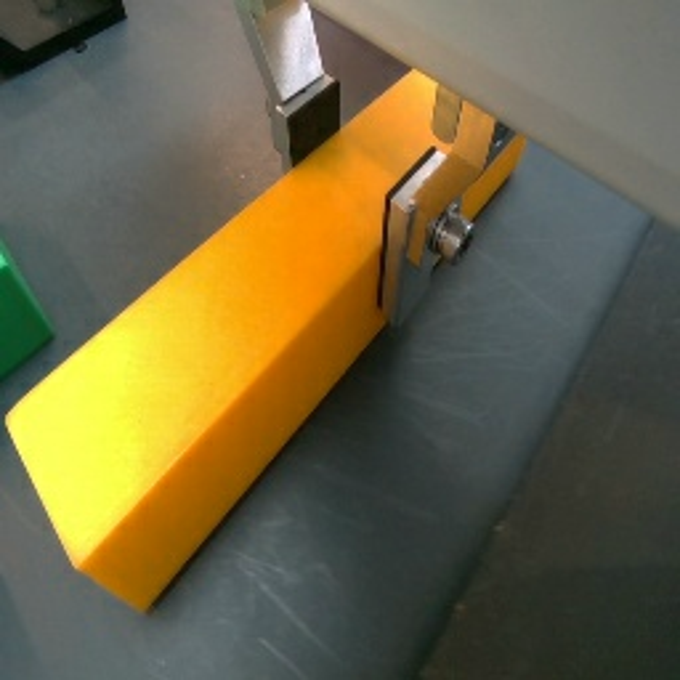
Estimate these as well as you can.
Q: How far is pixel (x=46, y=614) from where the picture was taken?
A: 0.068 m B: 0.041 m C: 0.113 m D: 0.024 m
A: C
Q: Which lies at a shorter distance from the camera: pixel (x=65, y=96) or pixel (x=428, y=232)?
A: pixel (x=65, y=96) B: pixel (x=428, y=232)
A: B
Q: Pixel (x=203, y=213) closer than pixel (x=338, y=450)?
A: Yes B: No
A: B
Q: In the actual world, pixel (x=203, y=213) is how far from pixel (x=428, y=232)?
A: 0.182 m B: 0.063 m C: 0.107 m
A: C
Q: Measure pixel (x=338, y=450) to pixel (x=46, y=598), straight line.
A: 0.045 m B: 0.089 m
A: B
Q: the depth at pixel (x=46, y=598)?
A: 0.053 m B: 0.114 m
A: B
